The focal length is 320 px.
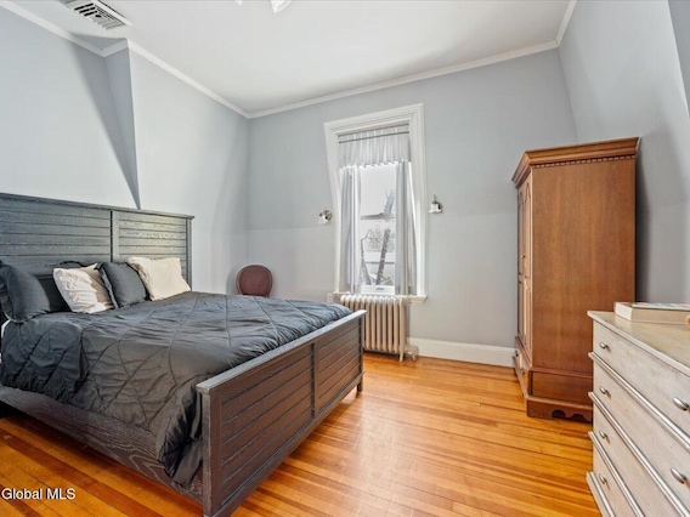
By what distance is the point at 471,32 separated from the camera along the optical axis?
2848 millimetres

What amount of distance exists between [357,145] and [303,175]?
837 millimetres

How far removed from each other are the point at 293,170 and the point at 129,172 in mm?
1882

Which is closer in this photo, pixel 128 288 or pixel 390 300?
pixel 128 288

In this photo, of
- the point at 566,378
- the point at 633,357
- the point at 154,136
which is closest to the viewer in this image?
the point at 633,357

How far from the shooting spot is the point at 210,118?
390 centimetres

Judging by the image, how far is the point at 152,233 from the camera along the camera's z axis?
3.36m

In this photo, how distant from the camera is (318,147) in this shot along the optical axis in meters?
4.13

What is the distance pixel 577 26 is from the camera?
2516mm

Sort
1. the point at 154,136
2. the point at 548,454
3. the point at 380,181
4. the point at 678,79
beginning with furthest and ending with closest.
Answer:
the point at 380,181 > the point at 154,136 > the point at 548,454 > the point at 678,79

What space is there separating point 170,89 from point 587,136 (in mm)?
4011

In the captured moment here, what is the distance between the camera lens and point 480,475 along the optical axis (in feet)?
5.63

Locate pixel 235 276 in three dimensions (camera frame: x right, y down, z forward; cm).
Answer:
(-154, 25, 448)

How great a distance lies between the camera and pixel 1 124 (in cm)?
231

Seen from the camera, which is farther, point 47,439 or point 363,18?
point 363,18

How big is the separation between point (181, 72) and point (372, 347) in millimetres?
3664

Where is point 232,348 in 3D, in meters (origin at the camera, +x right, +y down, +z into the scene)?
(-0.53, 0.42, 1.50)

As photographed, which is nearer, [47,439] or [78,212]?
[47,439]

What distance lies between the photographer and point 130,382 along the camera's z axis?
1.50 meters

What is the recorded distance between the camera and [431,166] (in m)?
3.58

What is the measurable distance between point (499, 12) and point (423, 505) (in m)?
3.42

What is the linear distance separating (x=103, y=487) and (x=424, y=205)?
3392mm

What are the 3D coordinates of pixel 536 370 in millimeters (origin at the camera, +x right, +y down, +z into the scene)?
(1367, 804, 2327)
